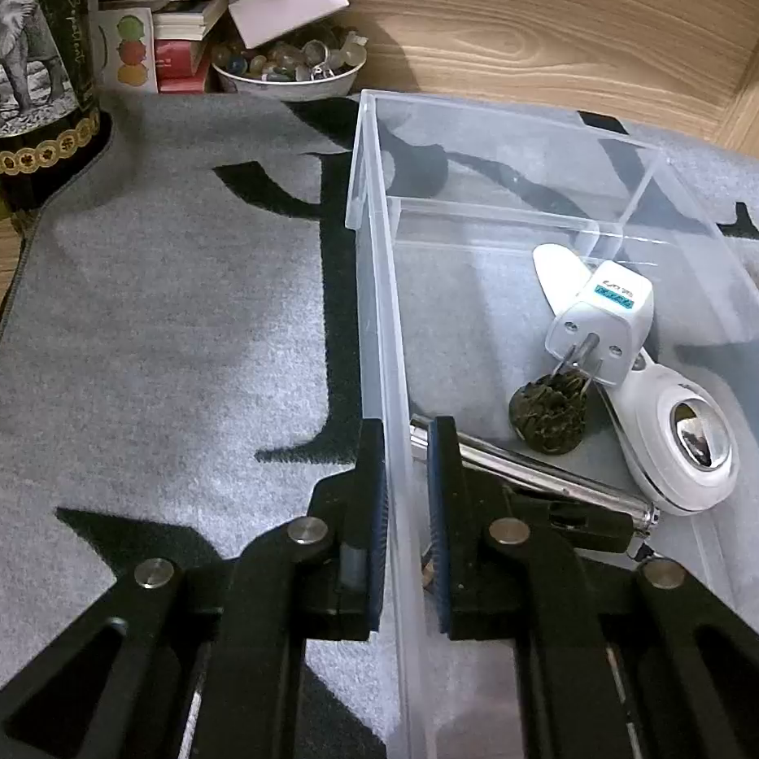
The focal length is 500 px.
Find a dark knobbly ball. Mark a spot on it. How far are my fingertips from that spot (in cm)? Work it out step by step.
Where the fingertips would meet: at (409, 439), depth ≈ 13.1 cm
Dark knobbly ball: at (546, 413), depth ≈ 18.4 cm
Ahead = object depth − fingertip depth = 18.4 − 13.1 = 5.3 cm
Right of the fingertips ≈ 5.2 cm
Down from the fingertips ≈ 0.5 cm
Total distance = √(ahead² + right² + down²) = √(5.3² + 5.2² + 0.5²) = 7.4 cm
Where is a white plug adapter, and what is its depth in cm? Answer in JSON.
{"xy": [607, 311], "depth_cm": 16.8}
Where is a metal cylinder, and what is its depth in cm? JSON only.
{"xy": [542, 478], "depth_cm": 16.6}
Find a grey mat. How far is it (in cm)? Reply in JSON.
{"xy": [167, 311], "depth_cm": 20.2}
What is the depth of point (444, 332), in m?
0.22
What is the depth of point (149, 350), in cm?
18.8
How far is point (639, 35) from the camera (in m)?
0.39
